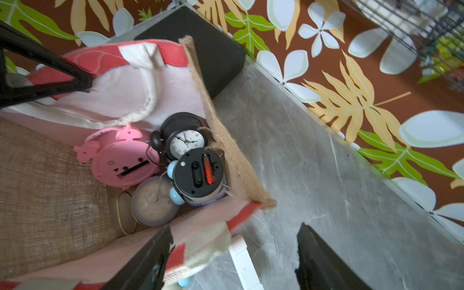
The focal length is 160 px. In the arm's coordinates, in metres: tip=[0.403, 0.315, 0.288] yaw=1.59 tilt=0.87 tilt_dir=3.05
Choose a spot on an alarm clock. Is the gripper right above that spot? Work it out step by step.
Alarm clock: at (198, 173)
Going straight down, the gripper lands at: (225, 232)
Gap right in the picture ≈ -0.036 m
Gap up in the picture ≈ 0.075 m
Picture right, in the arm's axes = (cos(yaw), sin(yaw)) = (cos(1.59), sin(1.59)) = (-0.019, 1.000)
Picture up, in the arm's axes = (-sin(yaw), cos(yaw)) = (-1.000, -0.019)
Move = gap right × picture right + gap up × picture up = -0.036 × (-0.019, 1.000) + 0.075 × (-1.000, -0.019) = (-0.074, -0.037) m
New position = tip + move = (0.403, 0.315) + (-0.074, -0.037) = (0.329, 0.278) m
Length of the move = √((-0.074)² + (-0.037)²) = 0.083 m
Lined up (within 0.02 m)? 0.083 ≥ 0.02, so no
